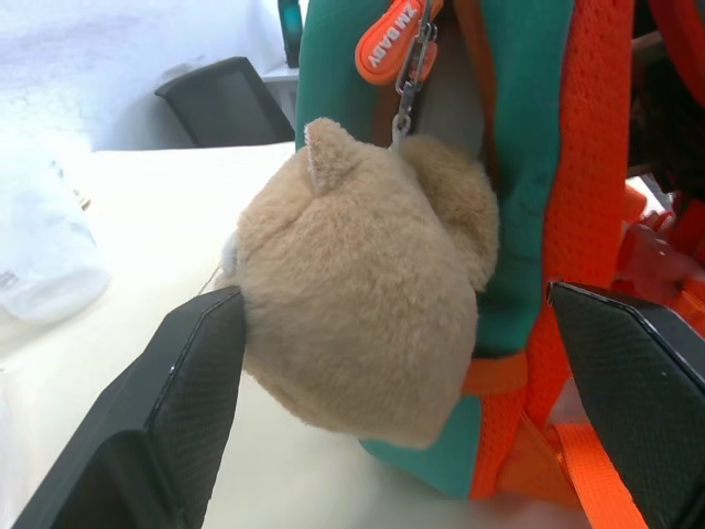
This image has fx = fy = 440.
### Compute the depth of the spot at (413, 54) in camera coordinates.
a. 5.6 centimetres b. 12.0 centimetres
b. 12.0 centimetres

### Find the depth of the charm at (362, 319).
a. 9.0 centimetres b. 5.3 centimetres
a. 9.0 centimetres

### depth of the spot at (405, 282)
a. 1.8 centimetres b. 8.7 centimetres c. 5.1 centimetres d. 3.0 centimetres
b. 8.7 centimetres

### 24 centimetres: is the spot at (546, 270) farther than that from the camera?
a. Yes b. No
b. No

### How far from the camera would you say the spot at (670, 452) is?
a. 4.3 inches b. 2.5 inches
b. 2.5 inches

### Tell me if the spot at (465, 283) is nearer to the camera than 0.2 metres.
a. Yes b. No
a. Yes

